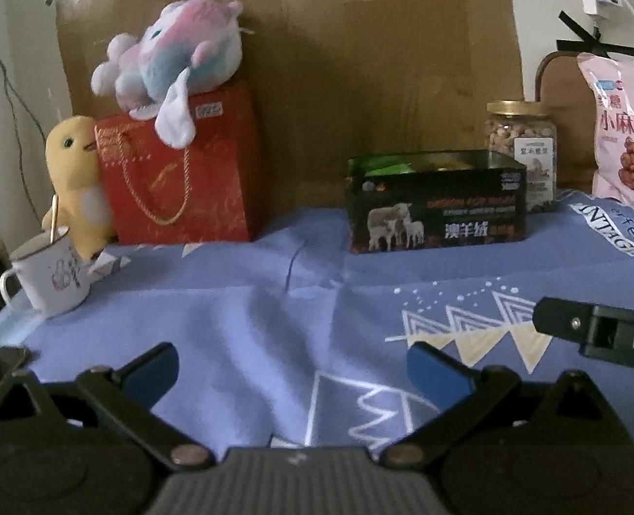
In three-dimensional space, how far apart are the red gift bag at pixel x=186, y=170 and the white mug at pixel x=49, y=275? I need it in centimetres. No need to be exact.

21cm

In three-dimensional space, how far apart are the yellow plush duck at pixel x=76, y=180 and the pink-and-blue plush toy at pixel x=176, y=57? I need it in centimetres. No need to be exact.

24cm

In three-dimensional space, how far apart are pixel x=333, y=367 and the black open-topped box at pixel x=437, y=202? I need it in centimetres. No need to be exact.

21cm

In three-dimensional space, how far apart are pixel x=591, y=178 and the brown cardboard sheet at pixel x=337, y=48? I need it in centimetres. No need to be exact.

45cm

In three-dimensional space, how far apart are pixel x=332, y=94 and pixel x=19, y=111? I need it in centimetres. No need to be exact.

60cm

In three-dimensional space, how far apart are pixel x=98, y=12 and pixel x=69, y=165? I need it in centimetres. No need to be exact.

28cm

